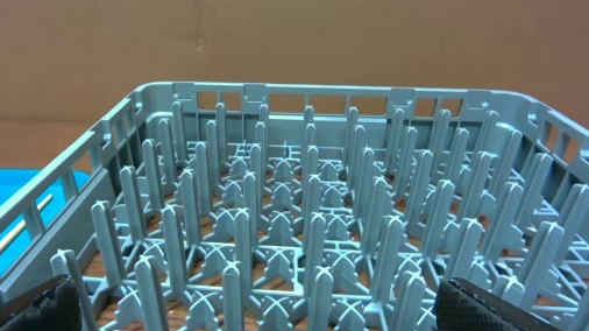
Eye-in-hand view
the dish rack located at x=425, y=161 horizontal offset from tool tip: Right by 15.9 centimeters
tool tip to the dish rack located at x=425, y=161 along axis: 25.7 centimeters
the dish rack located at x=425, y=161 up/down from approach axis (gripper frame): Down by 8.0 centimeters
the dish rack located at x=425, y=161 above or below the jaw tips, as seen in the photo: Above
